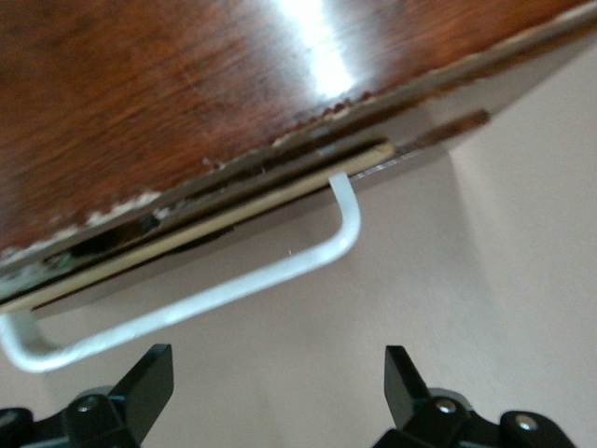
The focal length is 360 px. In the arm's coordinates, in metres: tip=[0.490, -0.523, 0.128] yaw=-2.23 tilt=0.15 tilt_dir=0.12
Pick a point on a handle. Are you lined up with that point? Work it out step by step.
Handle: pixel (30, 352)
Where the gripper would land: (307, 306)
Gap right in the image ≈ -0.107 m
Gap up in the image ≈ 0.009 m, after correcting for the viewing angle (in raw pixels, the point is below the landing spot)
Image right, in the arm's axes = (cos(yaw), sin(yaw)) = (cos(-2.23), sin(-2.23)) = (-0.612, -0.790)
Image up, in the arm's axes = (-sin(yaw), cos(yaw)) = (0.790, -0.612)
Move = gap right * image right + gap up * image up = -0.107 * (-0.612, -0.790) + 0.009 * (0.790, -0.612) = (0.073, 0.079) m
Goal = tip + move = (0.490, -0.523) + (0.073, 0.079) = (0.563, -0.444) m
Distance to move = sqrt(0.073^2 + 0.079^2) = 0.108 m
Lined up (within 0.02 m)? 0.108 >= 0.02, so no
